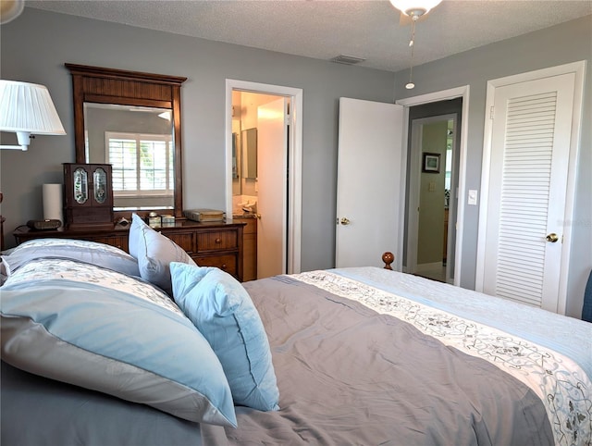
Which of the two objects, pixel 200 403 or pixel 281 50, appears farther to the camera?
pixel 281 50

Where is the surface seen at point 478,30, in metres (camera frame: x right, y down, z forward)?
(1.43, -1.51, 3.34)

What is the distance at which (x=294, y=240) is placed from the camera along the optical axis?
4.24 m

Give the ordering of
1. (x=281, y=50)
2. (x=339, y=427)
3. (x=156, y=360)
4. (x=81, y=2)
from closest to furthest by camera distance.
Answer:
(x=156, y=360) < (x=339, y=427) < (x=81, y=2) < (x=281, y=50)

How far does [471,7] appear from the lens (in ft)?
9.55

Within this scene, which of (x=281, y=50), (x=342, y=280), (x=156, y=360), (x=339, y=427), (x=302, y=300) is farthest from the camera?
(x=281, y=50)

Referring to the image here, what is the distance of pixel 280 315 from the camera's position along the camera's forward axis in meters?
1.82

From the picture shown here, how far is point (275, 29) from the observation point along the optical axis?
334 cm

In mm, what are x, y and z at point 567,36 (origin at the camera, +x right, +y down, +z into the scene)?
(2012, -1381, 3162)

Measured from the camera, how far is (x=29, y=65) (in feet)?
9.96

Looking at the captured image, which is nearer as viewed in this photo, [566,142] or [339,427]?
[339,427]

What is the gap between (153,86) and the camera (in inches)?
135

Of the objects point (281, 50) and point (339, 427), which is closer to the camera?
point (339, 427)

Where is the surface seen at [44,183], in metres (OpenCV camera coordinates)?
(-1.85, -0.29, 3.14)

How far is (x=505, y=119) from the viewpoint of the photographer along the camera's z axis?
358cm

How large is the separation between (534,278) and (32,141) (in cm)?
396

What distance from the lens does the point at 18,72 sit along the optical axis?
3.00m

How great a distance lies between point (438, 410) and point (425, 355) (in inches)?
12.6

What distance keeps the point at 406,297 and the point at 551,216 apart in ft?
6.24

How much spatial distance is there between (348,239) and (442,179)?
265 centimetres

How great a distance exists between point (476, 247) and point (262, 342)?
3261 mm

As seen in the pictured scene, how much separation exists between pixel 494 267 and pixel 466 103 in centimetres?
151

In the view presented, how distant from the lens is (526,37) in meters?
3.41
